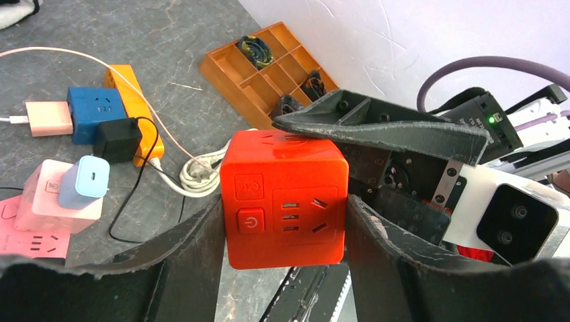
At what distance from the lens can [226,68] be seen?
656 millimetres

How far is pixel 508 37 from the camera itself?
63.5 centimetres

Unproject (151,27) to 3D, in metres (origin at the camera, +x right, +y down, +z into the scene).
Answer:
(-0.280, -0.274, 0.584)

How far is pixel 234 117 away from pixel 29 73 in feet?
1.078

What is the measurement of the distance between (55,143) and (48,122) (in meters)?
0.041

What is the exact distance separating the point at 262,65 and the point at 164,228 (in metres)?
0.419

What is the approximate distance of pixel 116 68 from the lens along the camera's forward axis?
0.430 metres

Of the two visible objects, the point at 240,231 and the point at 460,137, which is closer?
the point at 240,231

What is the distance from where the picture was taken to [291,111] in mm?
653

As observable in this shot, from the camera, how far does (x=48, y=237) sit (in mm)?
317

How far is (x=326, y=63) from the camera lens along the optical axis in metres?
0.847

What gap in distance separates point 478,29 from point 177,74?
0.669 metres

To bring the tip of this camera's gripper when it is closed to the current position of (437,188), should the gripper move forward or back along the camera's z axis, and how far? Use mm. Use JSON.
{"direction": "forward", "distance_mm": 42}

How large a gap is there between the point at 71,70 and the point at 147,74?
0.376ft

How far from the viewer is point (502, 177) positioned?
0.188m

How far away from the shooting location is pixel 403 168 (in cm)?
20.1

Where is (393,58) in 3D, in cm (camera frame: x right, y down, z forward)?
(27.4, -27.2, 76.2)

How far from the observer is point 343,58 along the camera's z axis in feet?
2.678

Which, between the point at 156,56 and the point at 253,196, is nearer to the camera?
the point at 253,196

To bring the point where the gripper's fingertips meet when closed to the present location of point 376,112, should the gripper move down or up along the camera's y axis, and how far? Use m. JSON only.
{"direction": "up", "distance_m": 0.052}

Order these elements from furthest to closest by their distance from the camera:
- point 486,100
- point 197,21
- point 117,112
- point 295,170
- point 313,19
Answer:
1. point 313,19
2. point 197,21
3. point 117,112
4. point 486,100
5. point 295,170

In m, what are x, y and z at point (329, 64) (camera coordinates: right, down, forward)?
(0.115, -0.285, 0.844)

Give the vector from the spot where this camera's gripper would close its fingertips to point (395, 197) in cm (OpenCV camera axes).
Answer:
(7.5, 0.6, 5.1)

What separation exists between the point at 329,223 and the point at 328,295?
0.472m

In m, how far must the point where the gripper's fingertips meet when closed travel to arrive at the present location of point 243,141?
0.039

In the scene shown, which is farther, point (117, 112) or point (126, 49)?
point (126, 49)

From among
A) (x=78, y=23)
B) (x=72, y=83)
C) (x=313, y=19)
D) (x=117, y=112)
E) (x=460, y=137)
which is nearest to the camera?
(x=460, y=137)
